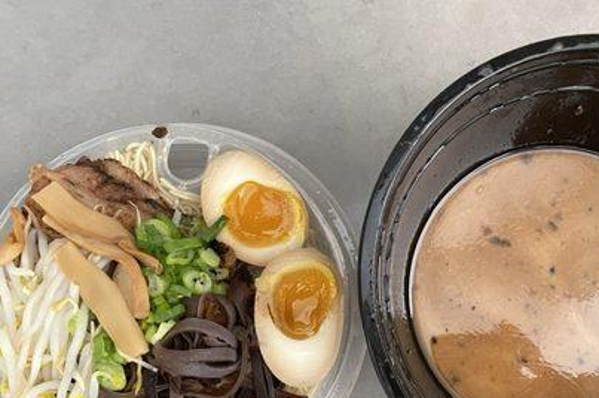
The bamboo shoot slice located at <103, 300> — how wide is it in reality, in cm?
approximately 1.3 centimeters

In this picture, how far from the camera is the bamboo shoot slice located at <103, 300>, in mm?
approximately 448 millimeters

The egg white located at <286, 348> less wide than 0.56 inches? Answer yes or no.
no

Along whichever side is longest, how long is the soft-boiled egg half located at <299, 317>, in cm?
approximately 5.4 centimeters

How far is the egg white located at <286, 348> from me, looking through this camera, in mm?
approximately 443 millimeters

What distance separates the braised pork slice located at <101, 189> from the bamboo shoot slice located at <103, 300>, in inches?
approximately 1.9 inches

